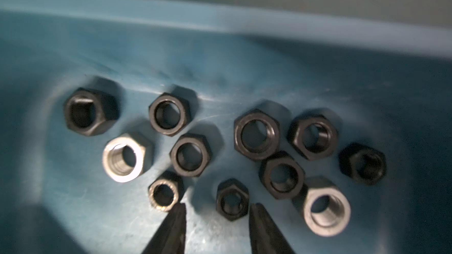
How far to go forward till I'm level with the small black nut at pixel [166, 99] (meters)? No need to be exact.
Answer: 0.02 meters
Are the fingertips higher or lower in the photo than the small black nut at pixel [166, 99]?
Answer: Lower
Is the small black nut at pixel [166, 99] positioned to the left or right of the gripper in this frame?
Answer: Left
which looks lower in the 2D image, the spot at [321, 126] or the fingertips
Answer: The fingertips
